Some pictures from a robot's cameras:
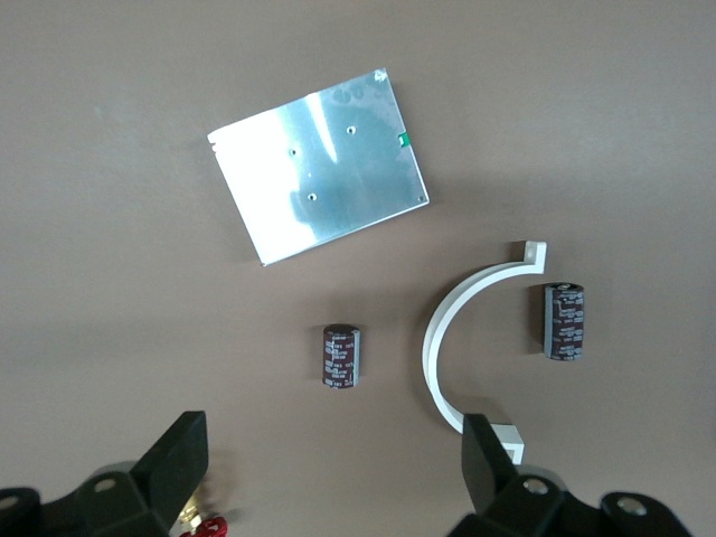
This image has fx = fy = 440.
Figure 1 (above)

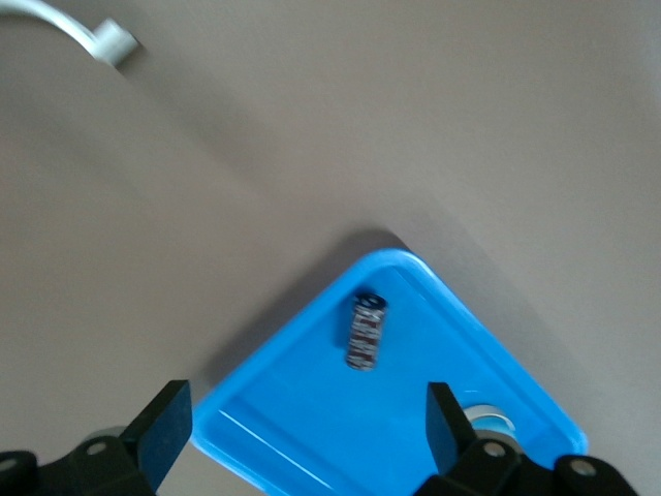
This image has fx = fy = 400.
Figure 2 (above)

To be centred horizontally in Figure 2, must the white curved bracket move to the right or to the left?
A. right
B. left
A
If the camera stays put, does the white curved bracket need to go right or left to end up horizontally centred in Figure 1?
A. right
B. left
B
